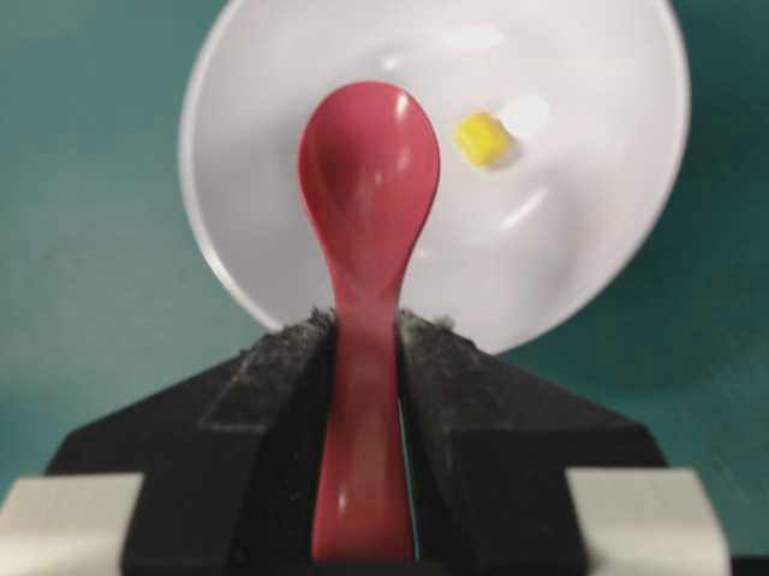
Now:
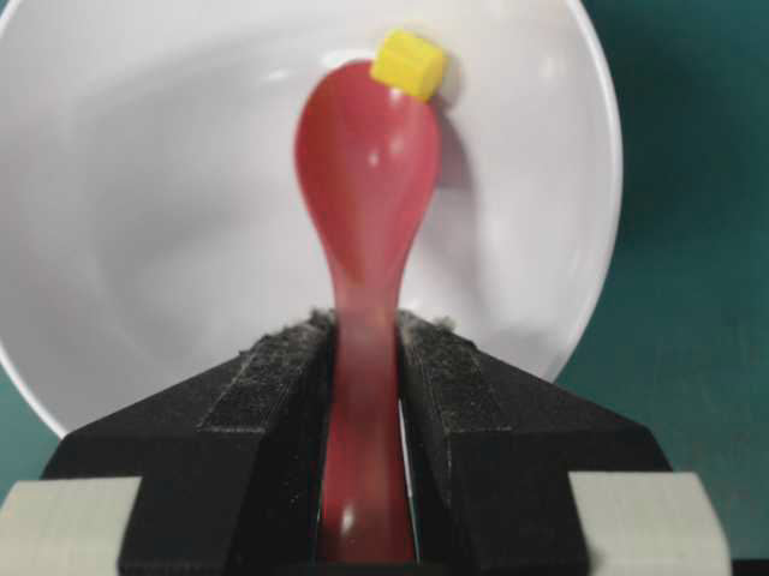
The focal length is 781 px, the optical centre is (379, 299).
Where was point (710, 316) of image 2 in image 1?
out of view
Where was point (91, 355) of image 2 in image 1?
[284, 255]
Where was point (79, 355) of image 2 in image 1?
[275, 253]
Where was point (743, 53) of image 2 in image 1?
out of view
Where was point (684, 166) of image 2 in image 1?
out of view
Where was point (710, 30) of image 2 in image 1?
out of view
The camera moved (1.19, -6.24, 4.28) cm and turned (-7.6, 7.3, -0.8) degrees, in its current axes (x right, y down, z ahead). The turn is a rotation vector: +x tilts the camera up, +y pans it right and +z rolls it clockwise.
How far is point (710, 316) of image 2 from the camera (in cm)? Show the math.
Match in image 1: out of view, so can't triangulate
Depth ≈ 22.4 cm
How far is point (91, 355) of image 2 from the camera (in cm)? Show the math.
Match in image 1: (284, 255)
Lens distortion: small
Corrected for the turn = (284, 255) rotated by (7.6, -7.3, 0.8) degrees = (180, 145)
Shift in y = 145 − 355 = -210 px
Pixels from centre = 145 − 299 = -154 px
Depth = (focal length × move down − pixels from centre × move ahead) / shift = (781 × (-6.24) − (-154) × 4.28) / (-210) = (-4873.44 − (-659.12)) / (-210) = -4214.32 / (-210) = 20.1 cm
